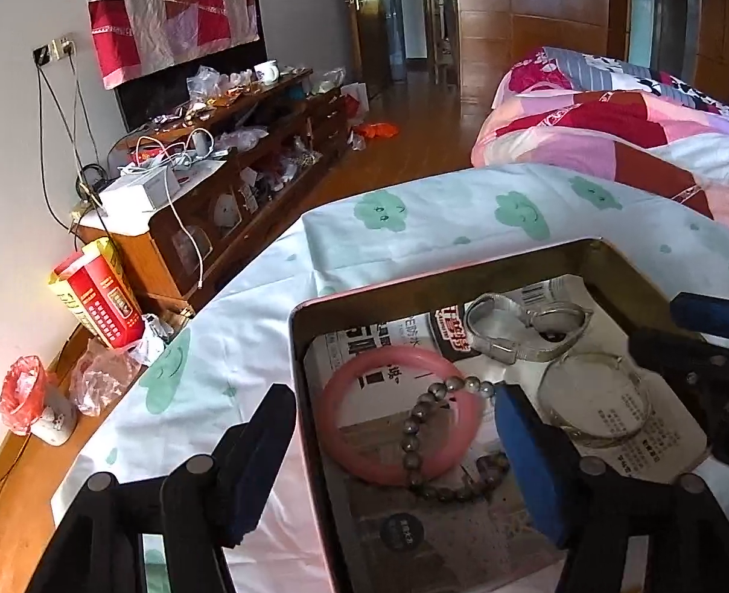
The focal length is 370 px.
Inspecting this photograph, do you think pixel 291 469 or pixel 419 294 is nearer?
pixel 291 469

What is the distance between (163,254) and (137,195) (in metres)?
0.191

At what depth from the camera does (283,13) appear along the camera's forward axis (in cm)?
167.7

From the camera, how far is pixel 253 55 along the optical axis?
1.444m

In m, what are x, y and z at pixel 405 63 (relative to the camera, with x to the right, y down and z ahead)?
(0.443, -2.773, 3.789)

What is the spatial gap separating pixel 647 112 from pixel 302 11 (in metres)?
2.144

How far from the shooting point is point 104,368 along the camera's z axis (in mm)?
920

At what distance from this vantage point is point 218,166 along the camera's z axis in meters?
1.006

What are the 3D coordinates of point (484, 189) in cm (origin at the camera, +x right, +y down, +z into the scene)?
(11.0, -9.8, 32.0)

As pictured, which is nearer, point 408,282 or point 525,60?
point 408,282

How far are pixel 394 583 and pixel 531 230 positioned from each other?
0.872ft

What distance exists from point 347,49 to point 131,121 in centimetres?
210.7

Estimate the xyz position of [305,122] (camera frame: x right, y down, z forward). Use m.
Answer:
(-0.281, -0.783, 1.544)

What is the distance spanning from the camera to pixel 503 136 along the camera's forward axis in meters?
0.709

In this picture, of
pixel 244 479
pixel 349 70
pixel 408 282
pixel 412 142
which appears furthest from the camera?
pixel 349 70

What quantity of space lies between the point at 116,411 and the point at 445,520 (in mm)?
204

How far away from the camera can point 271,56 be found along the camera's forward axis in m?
1.713

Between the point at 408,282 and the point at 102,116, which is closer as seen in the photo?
the point at 408,282

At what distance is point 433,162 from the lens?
5.959 feet

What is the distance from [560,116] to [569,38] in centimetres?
225.9

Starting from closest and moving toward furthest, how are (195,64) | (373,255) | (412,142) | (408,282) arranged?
(408,282)
(373,255)
(195,64)
(412,142)

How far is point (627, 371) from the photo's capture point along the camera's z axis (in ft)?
0.558

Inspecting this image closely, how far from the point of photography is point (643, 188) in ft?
1.379
